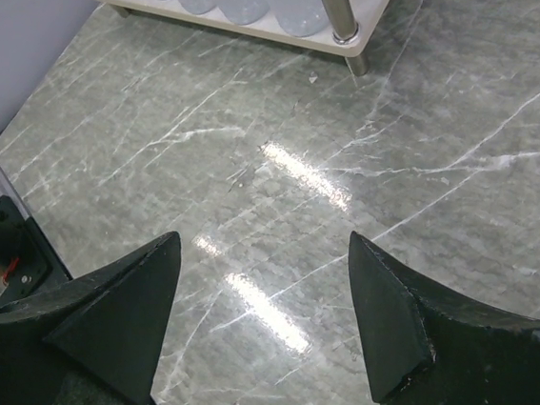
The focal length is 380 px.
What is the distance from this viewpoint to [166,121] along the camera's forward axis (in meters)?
0.550

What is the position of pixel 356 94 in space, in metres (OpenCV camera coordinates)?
(0.102, -0.127, 0.436)

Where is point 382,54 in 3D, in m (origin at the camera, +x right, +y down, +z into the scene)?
(0.133, -0.175, 0.436)

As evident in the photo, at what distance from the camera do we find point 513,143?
1.160ft

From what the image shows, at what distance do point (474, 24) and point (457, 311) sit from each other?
1.430ft

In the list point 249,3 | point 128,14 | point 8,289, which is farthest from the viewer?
point 128,14

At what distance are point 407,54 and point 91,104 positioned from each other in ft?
1.656

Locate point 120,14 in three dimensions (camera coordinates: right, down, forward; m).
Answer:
(-0.268, -0.337, 0.665)

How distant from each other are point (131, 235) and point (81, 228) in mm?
103

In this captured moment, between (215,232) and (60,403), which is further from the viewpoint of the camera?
(215,232)

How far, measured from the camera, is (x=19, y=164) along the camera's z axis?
671 millimetres

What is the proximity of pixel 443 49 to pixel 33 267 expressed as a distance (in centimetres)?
62.8

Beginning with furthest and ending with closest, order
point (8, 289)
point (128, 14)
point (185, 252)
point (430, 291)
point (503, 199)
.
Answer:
point (128, 14)
point (8, 289)
point (185, 252)
point (503, 199)
point (430, 291)

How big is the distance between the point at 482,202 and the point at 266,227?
225mm

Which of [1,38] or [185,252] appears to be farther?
[1,38]

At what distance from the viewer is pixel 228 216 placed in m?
0.461

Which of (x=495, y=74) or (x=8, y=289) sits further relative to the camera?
(x=8, y=289)

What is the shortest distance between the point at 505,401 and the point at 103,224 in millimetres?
565

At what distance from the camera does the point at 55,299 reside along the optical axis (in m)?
0.083

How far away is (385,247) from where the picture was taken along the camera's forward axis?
0.376 m

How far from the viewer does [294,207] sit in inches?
16.88

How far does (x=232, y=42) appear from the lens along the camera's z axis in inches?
21.22

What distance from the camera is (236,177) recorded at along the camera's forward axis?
47.2 cm
